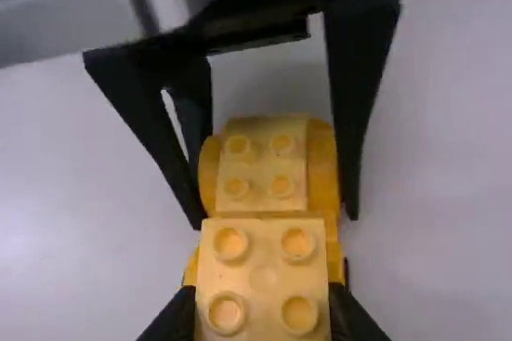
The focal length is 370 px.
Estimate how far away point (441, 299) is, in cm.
13.4
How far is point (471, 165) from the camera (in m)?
0.151
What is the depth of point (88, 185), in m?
0.191
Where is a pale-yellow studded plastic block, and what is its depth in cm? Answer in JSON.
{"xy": [261, 329], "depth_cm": 8.0}
